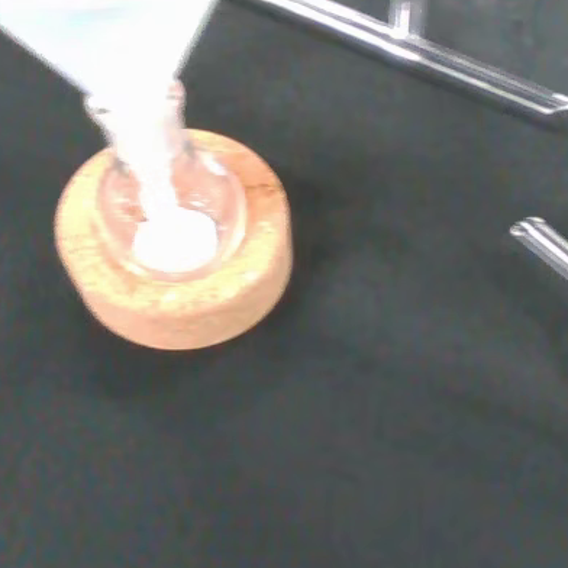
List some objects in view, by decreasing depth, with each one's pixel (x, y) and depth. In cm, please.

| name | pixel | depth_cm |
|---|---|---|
| clear glass flask | [168, 209] | 30.2 |
| round cork stand | [216, 307] | 30.2 |

